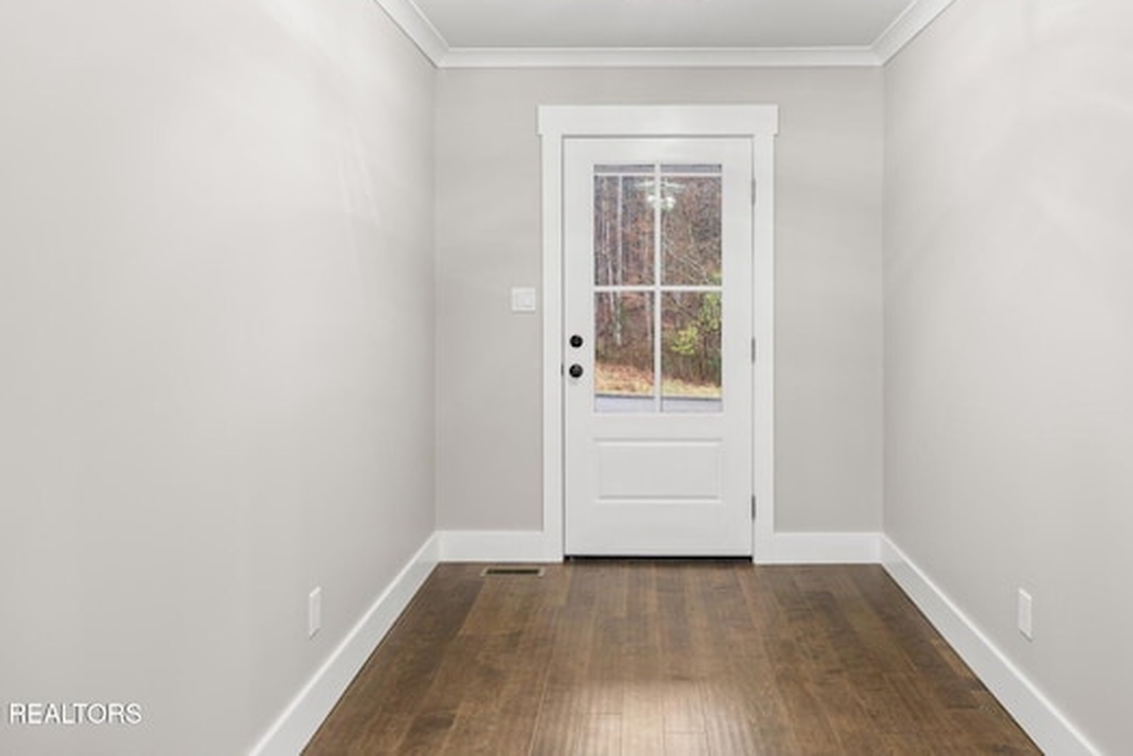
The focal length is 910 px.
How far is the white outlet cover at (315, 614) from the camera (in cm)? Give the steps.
Endpoints: (314, 587), (314, 635)
Real size ≈ 13.9 cm
Size in pixels = 635 − 587 = 48 px
Distance = focal length × real size ÷ size in pixels = 910 × 13.9 ÷ 48 = 263.5 cm
